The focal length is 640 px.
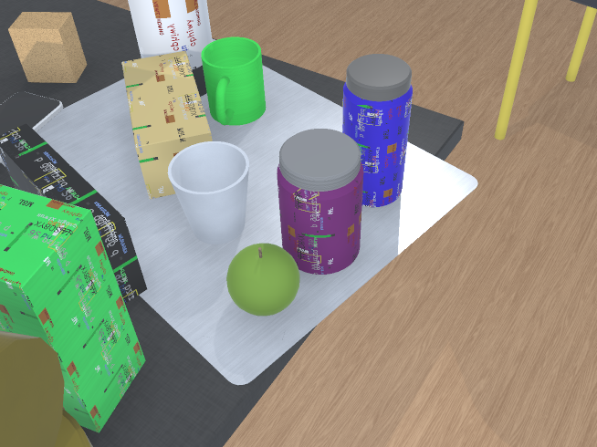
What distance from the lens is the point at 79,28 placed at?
0.912 metres

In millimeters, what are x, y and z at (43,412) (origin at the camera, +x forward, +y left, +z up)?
(365, 145, -108)

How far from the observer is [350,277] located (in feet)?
1.879

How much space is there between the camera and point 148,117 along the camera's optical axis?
636 mm

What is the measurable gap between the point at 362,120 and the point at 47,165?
27.8cm

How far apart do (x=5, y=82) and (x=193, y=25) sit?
11.14 inches

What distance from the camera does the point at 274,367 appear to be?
0.523 meters

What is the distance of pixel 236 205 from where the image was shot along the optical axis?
0.575m

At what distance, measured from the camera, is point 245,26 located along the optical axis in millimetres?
2223

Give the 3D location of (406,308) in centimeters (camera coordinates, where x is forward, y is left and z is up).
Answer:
(135.6, -22.8, -18.0)

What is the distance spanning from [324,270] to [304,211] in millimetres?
73

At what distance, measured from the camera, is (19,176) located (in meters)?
0.576

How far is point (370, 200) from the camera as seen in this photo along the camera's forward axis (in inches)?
24.39

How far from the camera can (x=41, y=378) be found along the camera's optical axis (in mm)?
358

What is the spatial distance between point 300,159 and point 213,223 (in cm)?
11.8

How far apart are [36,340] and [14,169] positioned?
282 millimetres

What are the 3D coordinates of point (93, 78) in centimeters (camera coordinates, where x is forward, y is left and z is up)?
(81.7, 26.4, 18.7)
